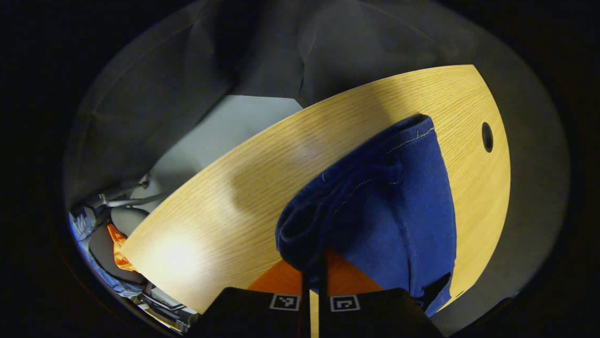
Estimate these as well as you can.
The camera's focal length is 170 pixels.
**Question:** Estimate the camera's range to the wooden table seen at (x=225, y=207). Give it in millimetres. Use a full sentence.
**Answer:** From where the picture was taken, the wooden table seen at (x=225, y=207) is about 125 millimetres away.

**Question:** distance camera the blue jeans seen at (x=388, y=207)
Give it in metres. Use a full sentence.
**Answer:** The blue jeans seen at (x=388, y=207) sits 0.122 metres from the camera.

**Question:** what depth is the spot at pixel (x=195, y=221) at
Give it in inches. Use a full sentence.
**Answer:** From where the picture was taken, the spot at pixel (x=195, y=221) is about 5.0 inches away.

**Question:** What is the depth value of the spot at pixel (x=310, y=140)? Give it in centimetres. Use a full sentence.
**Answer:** The estimated depth of the spot at pixel (x=310, y=140) from the camera is 11.8 centimetres.

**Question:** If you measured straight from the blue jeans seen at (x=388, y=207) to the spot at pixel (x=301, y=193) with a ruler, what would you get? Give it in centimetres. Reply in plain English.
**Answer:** Straight-line distance, the blue jeans seen at (x=388, y=207) to the spot at pixel (x=301, y=193): 7.4 centimetres.

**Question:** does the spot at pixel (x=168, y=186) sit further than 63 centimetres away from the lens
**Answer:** yes

